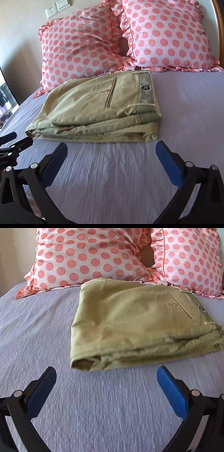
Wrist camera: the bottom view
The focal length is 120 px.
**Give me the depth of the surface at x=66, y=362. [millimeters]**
163 millimeters.

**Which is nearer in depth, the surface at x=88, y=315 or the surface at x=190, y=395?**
The surface at x=190, y=395.

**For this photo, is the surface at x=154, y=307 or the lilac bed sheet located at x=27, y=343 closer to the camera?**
The lilac bed sheet located at x=27, y=343.

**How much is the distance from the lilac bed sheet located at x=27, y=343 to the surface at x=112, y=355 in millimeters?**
151 millimeters.

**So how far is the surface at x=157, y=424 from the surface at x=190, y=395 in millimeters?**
75 millimeters.

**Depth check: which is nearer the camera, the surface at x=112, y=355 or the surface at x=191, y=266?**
The surface at x=112, y=355.

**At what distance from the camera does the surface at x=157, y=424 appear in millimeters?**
110 millimeters.

